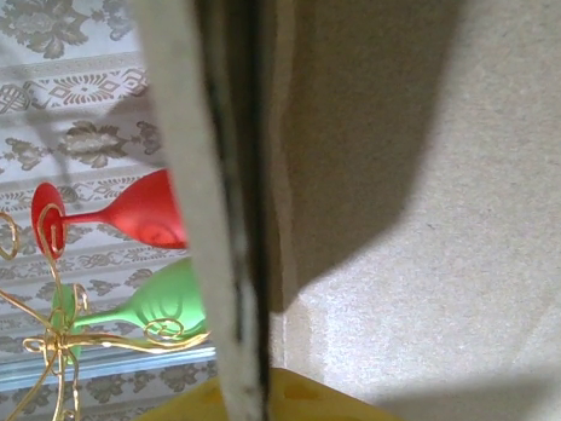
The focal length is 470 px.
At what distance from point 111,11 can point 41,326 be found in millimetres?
579

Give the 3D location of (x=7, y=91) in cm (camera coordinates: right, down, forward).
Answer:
(-25.7, -11.2, 42.9)

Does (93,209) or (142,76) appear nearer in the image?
(142,76)

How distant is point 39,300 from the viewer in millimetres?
705

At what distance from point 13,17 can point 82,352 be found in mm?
644

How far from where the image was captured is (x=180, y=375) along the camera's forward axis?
2.815 ft

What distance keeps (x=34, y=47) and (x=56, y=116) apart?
0.077m

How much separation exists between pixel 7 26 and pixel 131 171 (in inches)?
7.73

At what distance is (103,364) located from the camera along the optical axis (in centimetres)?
84.2

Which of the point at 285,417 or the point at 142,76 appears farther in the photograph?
the point at 142,76

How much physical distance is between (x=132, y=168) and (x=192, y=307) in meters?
0.203

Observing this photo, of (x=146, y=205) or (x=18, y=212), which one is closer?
(x=146, y=205)

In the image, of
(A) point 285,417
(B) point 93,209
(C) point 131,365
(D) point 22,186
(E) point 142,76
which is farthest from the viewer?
(C) point 131,365

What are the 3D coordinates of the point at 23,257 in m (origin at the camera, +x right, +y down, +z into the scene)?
(-0.349, 0.063, 0.618)

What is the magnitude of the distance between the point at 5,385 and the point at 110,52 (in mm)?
713

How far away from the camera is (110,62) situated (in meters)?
0.426

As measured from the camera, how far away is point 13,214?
554mm

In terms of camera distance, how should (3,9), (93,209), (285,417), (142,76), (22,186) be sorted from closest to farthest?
1. (285,417)
2. (3,9)
3. (142,76)
4. (22,186)
5. (93,209)

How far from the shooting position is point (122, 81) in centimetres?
44.4

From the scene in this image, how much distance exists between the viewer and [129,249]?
649 mm

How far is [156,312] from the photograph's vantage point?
16.31 inches

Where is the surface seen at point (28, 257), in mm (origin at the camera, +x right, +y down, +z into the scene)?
(-344, 63, 621)

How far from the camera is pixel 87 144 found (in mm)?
494
